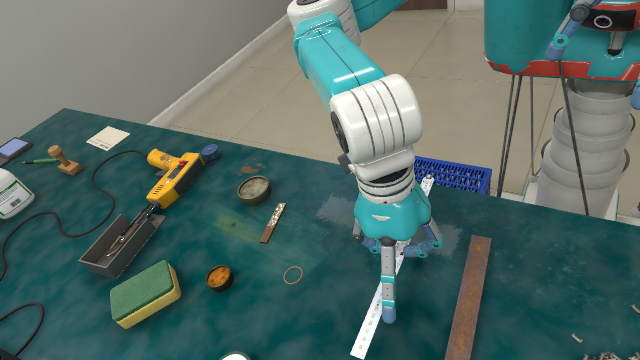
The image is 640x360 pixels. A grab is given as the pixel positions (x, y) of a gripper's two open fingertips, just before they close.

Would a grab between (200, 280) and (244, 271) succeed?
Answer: Yes

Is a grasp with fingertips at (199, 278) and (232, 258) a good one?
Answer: No

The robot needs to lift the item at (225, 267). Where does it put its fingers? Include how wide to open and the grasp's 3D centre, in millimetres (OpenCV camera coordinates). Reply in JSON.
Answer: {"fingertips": [[204, 293], [237, 267]], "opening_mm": 61, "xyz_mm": [-153, 156, 595]}

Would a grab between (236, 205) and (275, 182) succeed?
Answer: Yes

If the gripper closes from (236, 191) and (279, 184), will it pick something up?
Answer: Yes

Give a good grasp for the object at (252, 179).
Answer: [[235, 203], [275, 183]]

